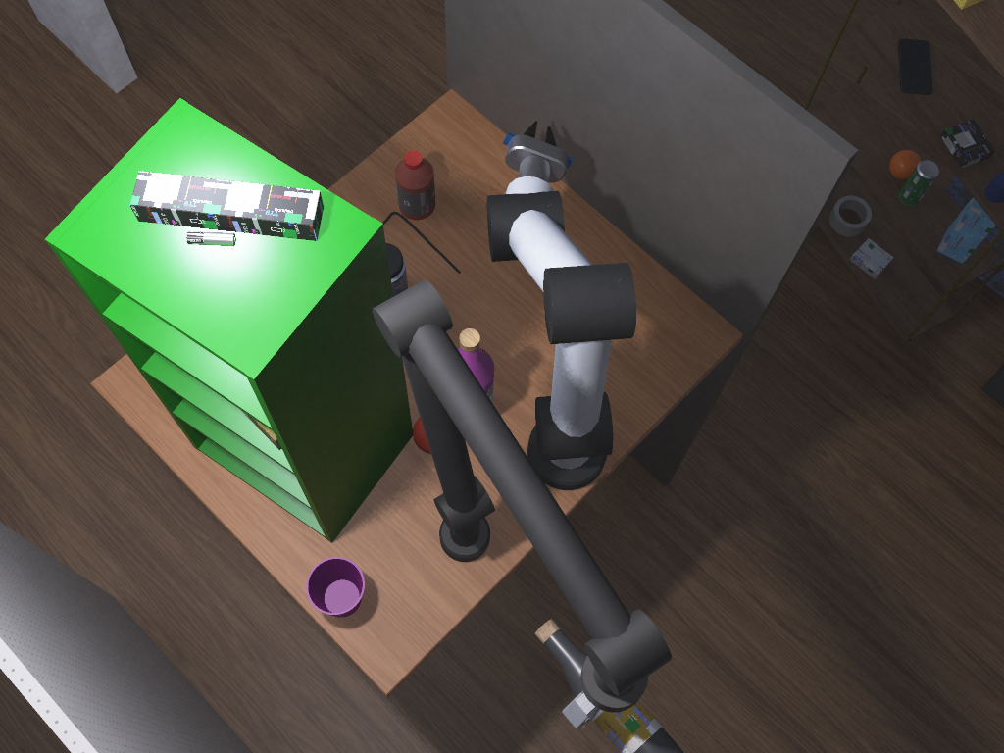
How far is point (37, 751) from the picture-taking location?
2536mm

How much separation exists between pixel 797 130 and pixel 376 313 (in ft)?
2.080

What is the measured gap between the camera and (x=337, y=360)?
1347mm

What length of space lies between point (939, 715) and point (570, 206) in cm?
152.5

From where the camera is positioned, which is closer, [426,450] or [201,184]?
[201,184]

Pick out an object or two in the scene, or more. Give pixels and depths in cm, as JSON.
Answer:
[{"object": "battery", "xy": [211, 238], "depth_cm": 120.1}, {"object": "box", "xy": [227, 205], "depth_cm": 119.2}]

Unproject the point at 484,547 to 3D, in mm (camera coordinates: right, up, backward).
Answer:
(-27, -271, -1780)

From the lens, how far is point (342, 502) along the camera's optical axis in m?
1.726

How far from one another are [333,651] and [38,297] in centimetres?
123.1

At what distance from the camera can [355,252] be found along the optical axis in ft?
3.984

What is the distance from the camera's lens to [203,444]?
1854mm

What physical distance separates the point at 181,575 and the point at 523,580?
81.9cm

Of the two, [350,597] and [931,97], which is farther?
[931,97]

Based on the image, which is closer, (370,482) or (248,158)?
(248,158)

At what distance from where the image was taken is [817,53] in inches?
130.84

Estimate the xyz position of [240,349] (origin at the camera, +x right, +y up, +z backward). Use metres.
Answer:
(-0.272, 0.028, -1.169)

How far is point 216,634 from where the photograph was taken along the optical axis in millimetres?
2643

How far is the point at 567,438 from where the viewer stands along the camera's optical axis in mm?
1703
